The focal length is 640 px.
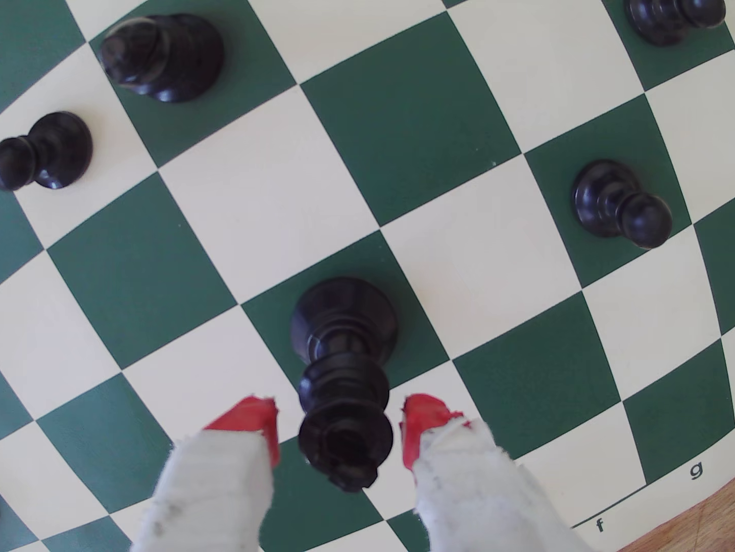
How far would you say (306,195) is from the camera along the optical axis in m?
0.138

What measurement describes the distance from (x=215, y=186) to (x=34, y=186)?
0.156ft

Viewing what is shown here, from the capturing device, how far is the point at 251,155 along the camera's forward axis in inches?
5.32

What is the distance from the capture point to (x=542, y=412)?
157 mm

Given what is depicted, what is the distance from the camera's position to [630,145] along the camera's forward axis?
0.137 metres

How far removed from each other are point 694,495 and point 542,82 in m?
0.141

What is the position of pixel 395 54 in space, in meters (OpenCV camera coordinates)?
(0.006, -0.048, 0.130)

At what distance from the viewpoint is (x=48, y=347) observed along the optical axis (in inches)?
5.78

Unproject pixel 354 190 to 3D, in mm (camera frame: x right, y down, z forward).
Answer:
(-3, -19, 139)

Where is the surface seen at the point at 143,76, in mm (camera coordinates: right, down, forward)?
(-38, -34, 97)

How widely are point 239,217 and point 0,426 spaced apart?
0.327 ft

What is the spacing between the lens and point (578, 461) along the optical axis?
162 mm

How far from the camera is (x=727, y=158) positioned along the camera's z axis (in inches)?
5.45

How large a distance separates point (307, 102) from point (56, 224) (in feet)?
0.222

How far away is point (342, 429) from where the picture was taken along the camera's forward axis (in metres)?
0.098

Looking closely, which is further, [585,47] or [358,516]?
[358,516]

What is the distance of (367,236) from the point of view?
14.2 cm

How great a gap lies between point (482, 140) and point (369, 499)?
9.8 centimetres

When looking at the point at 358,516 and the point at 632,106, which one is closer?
the point at 632,106

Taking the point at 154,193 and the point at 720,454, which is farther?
the point at 720,454

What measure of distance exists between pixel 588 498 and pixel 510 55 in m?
0.126
